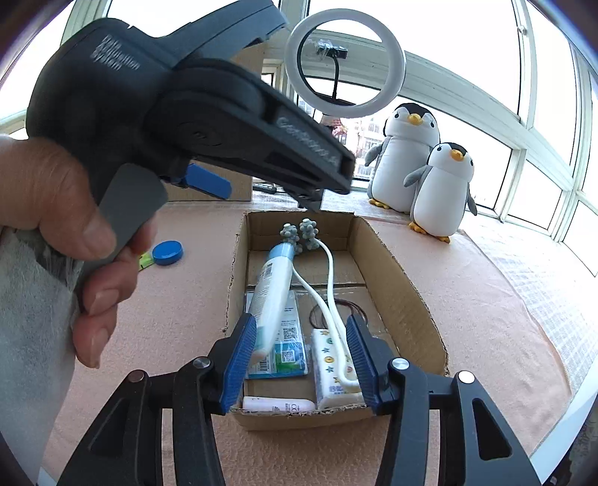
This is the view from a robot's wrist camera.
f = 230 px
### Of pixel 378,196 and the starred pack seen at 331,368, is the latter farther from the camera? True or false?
False

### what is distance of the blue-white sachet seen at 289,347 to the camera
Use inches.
7.5

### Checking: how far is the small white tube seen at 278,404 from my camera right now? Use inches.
5.7

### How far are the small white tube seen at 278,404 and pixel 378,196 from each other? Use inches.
20.4

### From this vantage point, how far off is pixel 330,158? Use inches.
3.9

